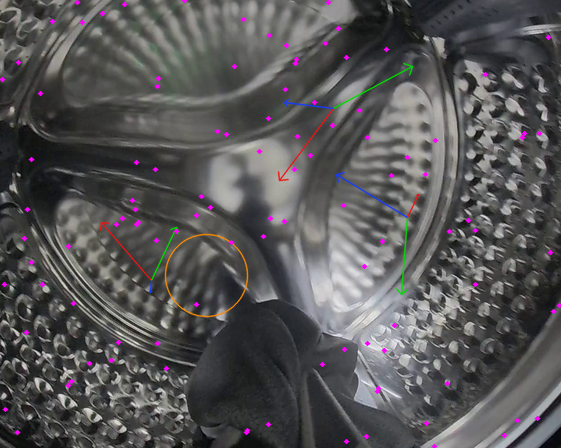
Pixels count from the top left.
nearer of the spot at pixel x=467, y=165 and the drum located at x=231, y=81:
drum located at x=231, y=81
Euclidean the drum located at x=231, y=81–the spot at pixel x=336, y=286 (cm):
25.2
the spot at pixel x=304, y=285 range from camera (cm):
25.8
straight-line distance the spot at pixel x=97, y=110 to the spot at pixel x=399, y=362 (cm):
42.9
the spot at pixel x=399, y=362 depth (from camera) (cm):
23.6
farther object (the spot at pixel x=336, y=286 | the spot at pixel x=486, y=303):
spot at pixel x=336, y=286
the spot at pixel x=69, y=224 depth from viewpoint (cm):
20.5
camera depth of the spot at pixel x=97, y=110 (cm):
17.5
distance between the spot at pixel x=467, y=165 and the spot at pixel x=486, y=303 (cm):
16.4
